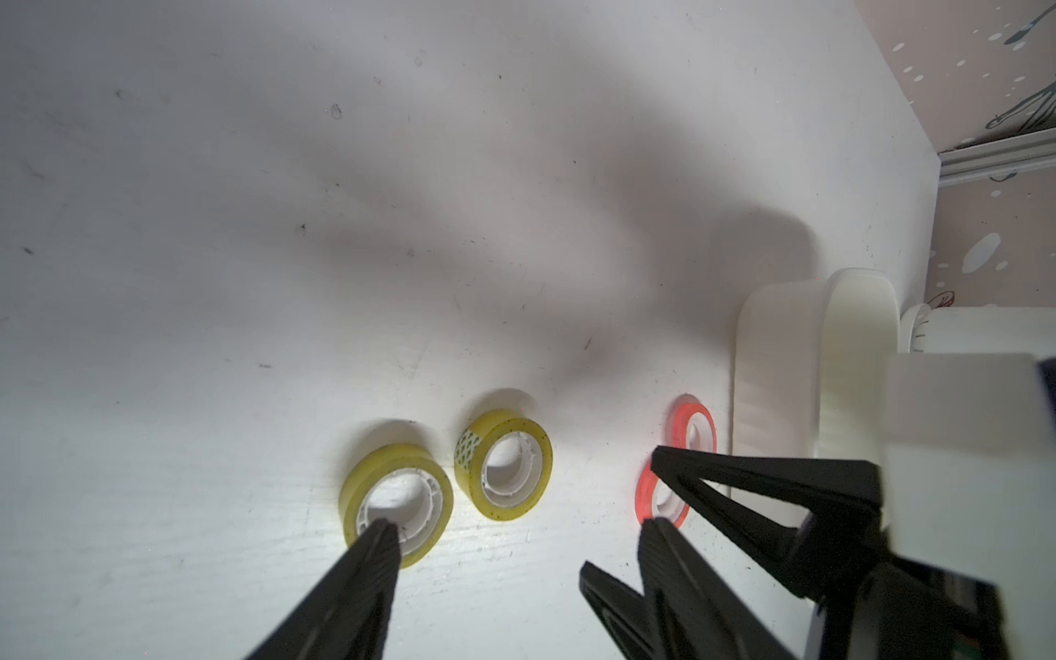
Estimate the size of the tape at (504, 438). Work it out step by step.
Physical size ≈ 5.1 cm
Edge pixels: (468, 427), (539, 498)
Size in pixels = √((539 - 468)² + (498 - 427)²) = 100 px
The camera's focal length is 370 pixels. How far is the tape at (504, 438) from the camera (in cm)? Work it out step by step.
Distance = focal length × physical size / size in pixels = 370 × 5.1 / 100 = 18.9 cm
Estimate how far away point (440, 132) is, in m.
0.175
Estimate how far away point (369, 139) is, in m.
0.159
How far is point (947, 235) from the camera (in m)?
0.627
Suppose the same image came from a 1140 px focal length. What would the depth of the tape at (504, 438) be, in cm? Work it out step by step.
Distance = focal length × physical size / size in pixels = 1140 × 5.1 / 100 = 58.1 cm
